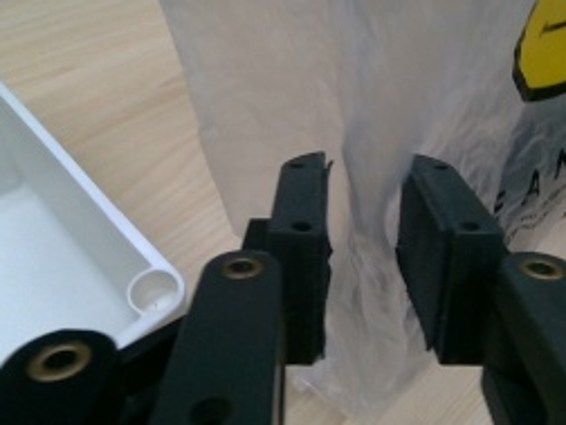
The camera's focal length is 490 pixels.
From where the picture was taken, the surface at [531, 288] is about 67 mm away.
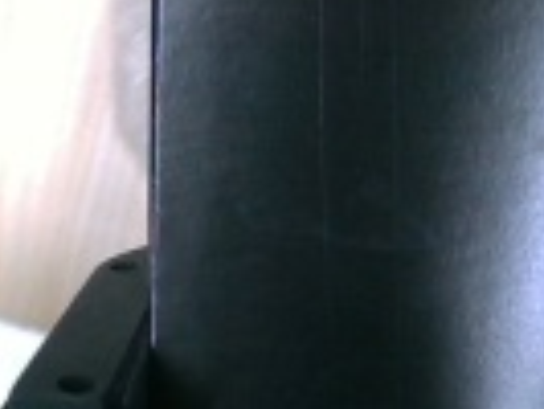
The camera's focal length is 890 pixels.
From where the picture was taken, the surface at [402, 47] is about 88 mm away.
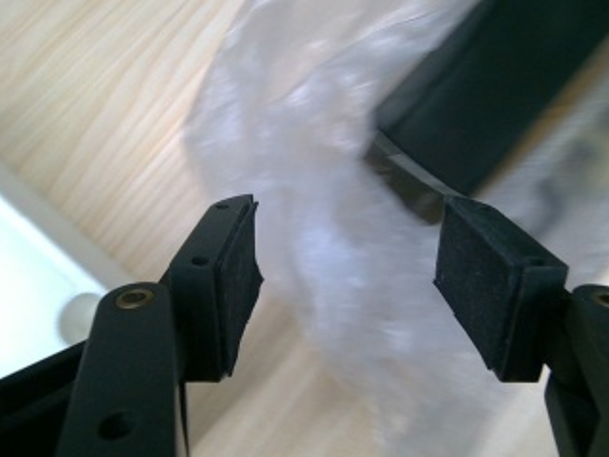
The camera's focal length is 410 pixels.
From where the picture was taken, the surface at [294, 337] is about 187 mm away.
